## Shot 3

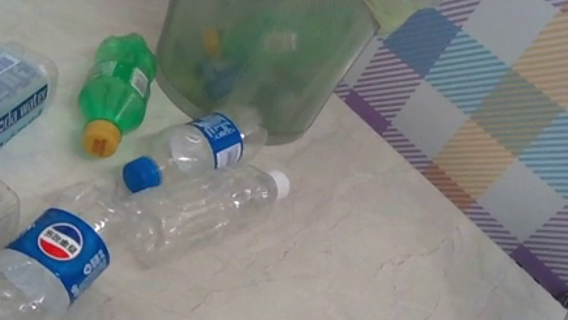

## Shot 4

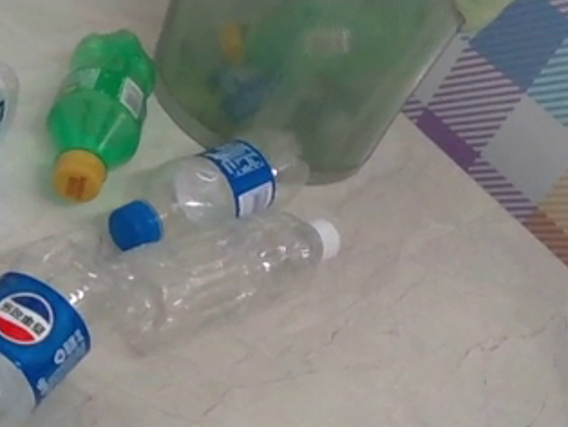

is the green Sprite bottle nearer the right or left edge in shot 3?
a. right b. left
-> b
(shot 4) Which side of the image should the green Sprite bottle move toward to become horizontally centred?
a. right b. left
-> a
